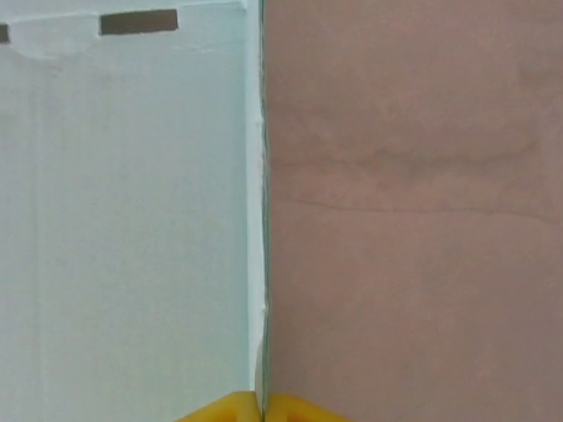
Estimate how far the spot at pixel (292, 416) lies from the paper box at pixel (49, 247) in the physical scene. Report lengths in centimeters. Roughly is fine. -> About 9 cm.
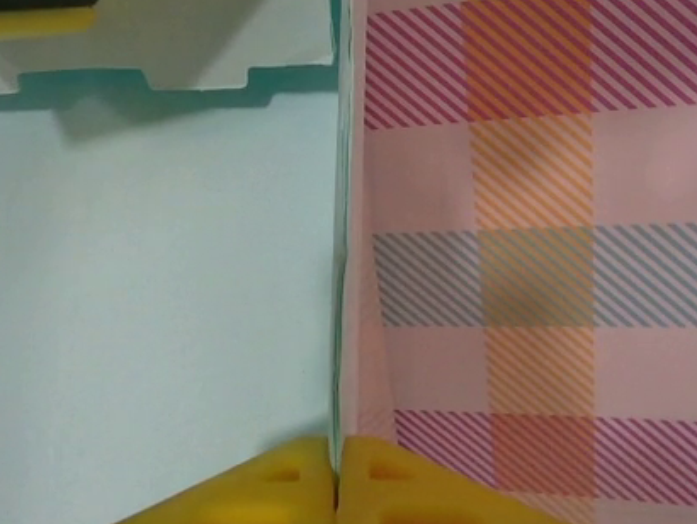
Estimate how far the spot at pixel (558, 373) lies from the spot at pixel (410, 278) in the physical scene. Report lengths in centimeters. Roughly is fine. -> About 15 cm.
